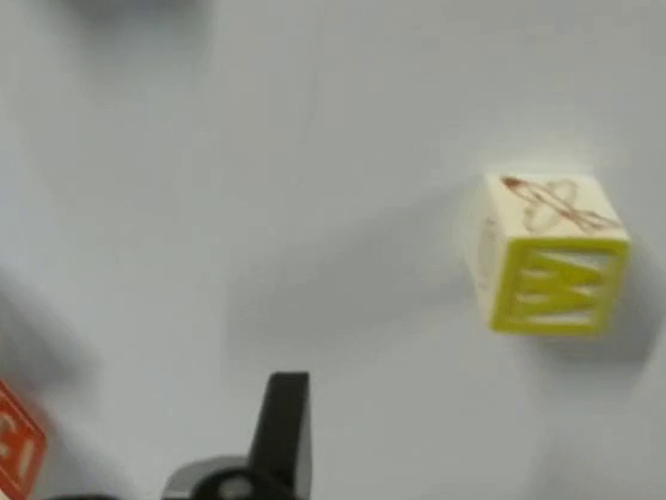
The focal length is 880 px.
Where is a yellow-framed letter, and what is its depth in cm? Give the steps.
Pixel: (560, 262)
Endpoints: (546, 337), (555, 173)
Apparent span = √((555 − 546)² + (337 − 173)²) = 164 px
Physical span ≈ 4.4 cm
Depth = focal length × physical span / apparent span = 880 × 4.4 / 164 = 23.6 cm
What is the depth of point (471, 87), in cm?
21.7
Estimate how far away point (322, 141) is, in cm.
22.3
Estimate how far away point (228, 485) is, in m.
0.116
